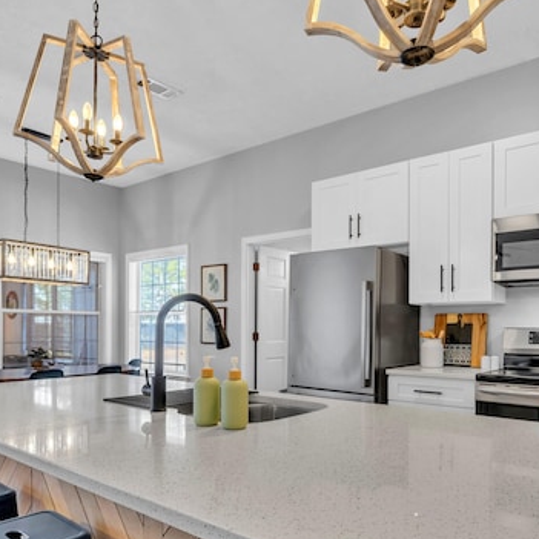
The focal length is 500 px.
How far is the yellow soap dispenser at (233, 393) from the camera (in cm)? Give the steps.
Endpoints: (234, 357), (234, 430)
Real size ≈ 21.6 cm
Size in the image = 430 - 357 = 73 px
Depth = focal length × real size / size in the image = 500 × 21.6 / 73 = 147.9 cm
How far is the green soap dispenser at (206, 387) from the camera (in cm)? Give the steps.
Endpoints: (206, 357), (206, 427)
Real size ≈ 21.3 cm
Size in the image = 427 - 357 = 70 px
Depth = focal length × real size / size in the image = 500 × 21.3 / 70 = 152.1 cm
